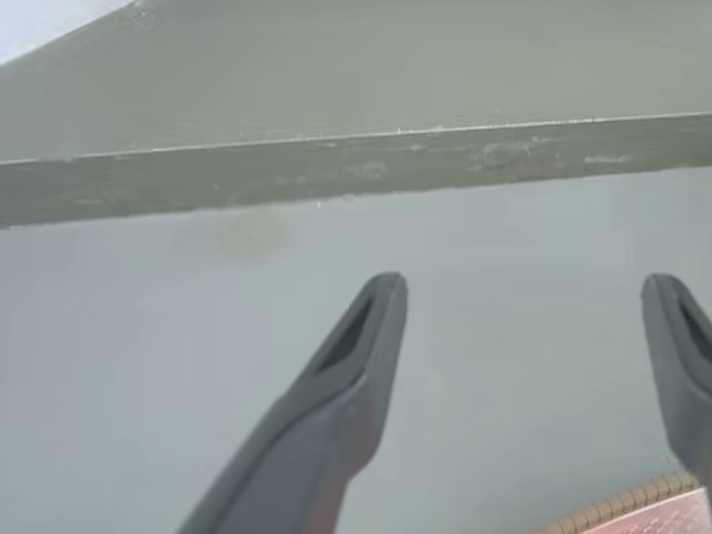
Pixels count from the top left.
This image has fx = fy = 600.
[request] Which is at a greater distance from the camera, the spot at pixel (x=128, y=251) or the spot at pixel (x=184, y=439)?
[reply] The spot at pixel (x=128, y=251).
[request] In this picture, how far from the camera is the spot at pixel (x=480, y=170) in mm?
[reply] 536 millimetres.
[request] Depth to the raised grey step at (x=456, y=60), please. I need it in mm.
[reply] 551 millimetres.
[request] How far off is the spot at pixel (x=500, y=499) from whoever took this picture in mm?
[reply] 401 millimetres.
